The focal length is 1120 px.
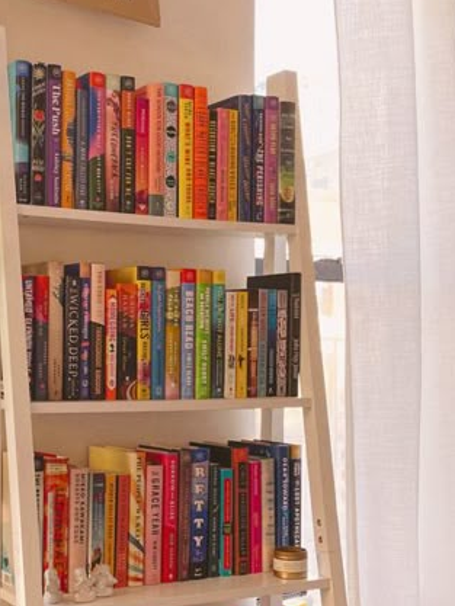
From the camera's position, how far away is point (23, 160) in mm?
1812

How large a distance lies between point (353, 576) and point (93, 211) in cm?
98

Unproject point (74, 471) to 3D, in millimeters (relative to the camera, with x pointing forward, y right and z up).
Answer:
(1846, -255, -282)

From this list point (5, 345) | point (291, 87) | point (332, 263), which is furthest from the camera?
point (332, 263)

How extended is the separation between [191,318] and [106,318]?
16 cm

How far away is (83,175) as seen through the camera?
1876mm

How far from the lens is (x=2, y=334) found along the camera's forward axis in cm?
179

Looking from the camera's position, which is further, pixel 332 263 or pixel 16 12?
pixel 332 263

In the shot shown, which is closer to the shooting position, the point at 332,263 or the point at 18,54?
the point at 18,54

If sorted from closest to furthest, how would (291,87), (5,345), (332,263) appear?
(5,345)
(291,87)
(332,263)

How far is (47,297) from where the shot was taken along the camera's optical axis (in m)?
1.81

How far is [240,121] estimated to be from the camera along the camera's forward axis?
6.67 feet

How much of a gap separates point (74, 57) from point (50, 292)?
519mm

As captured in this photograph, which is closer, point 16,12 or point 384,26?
point 16,12

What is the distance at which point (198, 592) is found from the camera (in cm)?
186

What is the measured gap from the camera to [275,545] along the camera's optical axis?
2020 mm

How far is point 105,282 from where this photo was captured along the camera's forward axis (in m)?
1.89

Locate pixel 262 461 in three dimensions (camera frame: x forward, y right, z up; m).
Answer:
(2.00, 0.06, -0.28)

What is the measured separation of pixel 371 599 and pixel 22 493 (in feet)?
3.12

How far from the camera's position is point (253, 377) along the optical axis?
202 cm

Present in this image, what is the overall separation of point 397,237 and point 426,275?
15cm

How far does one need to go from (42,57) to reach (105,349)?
1.87 ft

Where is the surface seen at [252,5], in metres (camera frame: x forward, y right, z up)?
(2.33, 0.05, 0.60)
